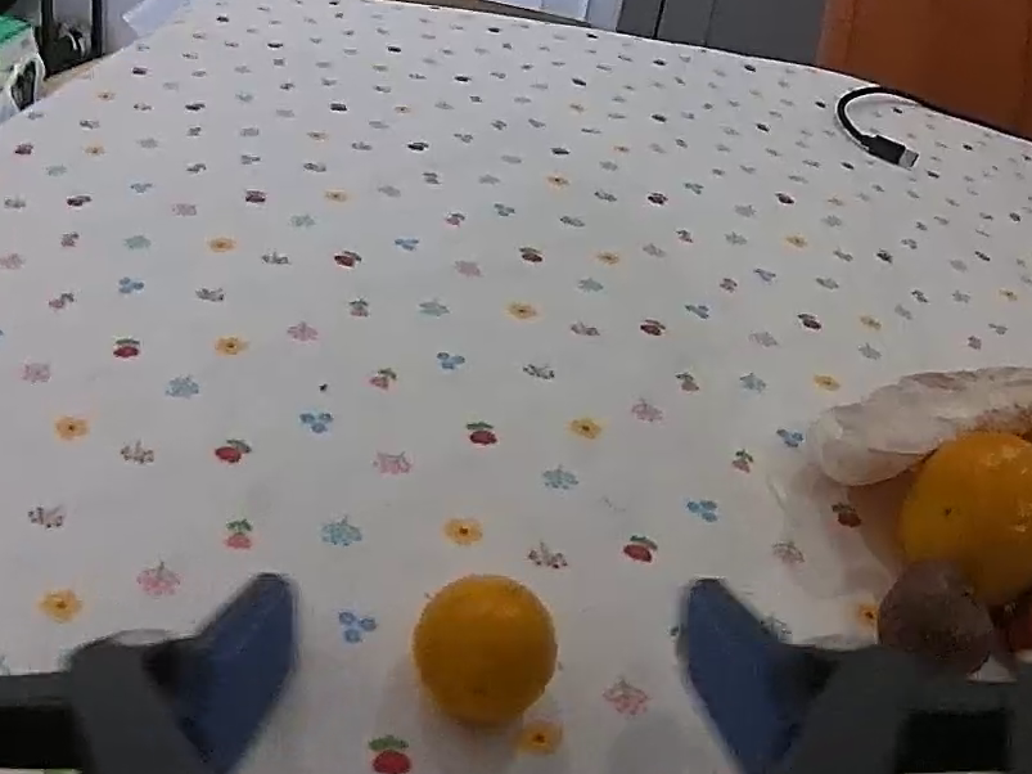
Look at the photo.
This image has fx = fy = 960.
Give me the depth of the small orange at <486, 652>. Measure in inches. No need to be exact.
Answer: I'd estimate 6 in.
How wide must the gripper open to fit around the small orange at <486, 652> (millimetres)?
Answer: I'd estimate 24 mm.
